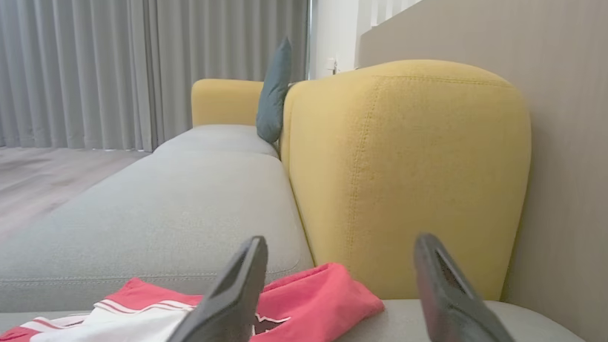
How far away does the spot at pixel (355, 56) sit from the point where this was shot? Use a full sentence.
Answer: In this image, the depth of the spot at pixel (355, 56) is roughly 71.2 inches.
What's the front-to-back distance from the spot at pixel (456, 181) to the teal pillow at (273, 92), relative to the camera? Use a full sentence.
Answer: Taking the spot at pixel (456, 181) as the reference, the teal pillow at (273, 92) is farther away by 51.2 inches.
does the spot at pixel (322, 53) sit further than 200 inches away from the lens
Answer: Nope
